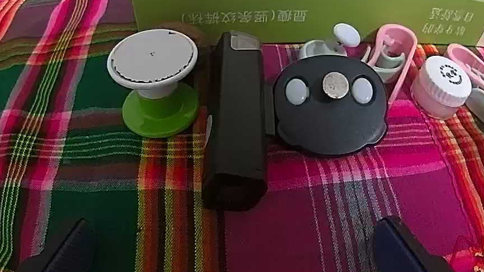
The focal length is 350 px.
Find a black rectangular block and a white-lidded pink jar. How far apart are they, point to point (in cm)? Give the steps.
Black rectangular block: pixel (236, 123), depth ≈ 11.1 cm
White-lidded pink jar: pixel (443, 87), depth ≈ 13.1 cm
Difference across the image ≈ 9.3 cm
Depth difference = 13.1 - 11.1 = 2.0 cm
Straight-line distance = √(difference across the image² + depth difference²) = √(9.3² + 2.0²) = 9.5 cm
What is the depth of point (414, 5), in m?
0.160
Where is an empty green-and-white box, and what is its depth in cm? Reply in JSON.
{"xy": [312, 9], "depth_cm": 16.3}
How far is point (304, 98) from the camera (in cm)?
12.9
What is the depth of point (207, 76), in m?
0.158
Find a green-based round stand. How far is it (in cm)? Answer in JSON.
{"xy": [155, 79], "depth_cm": 11.8}
